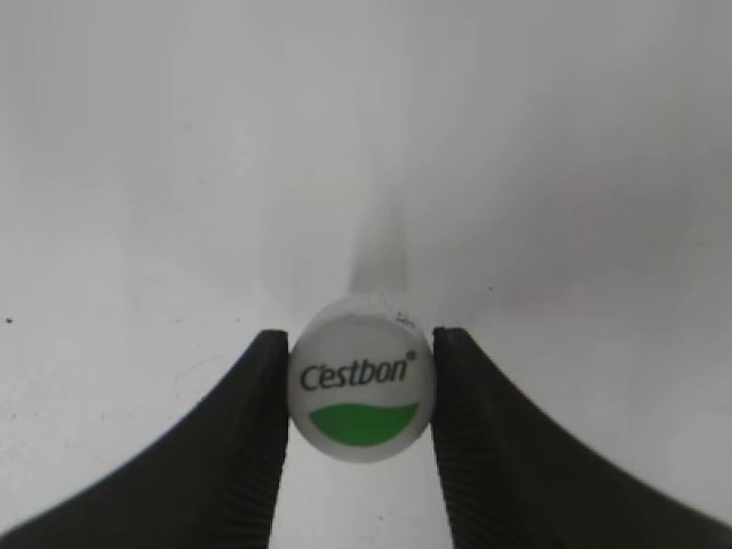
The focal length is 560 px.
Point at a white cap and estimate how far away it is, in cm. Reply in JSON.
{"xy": [363, 392], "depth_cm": 10.8}
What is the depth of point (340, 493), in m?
0.148
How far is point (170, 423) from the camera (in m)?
0.145
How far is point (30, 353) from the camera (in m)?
0.143
